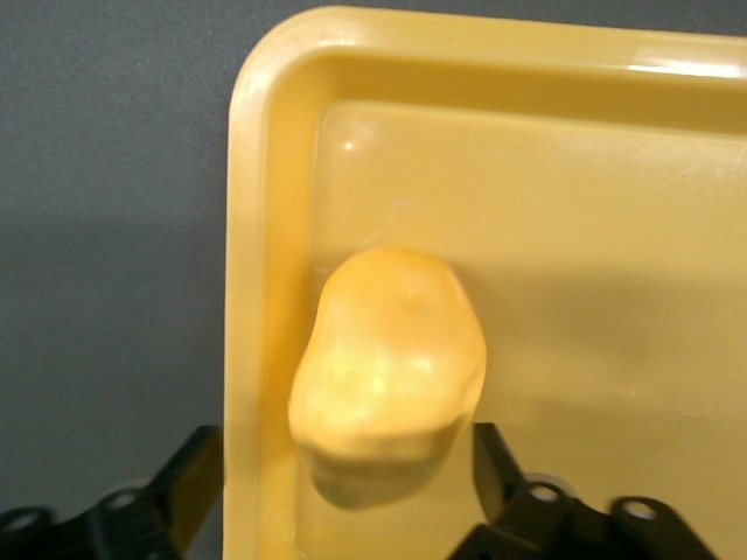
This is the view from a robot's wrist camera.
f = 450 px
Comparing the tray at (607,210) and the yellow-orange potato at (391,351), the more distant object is the tray.
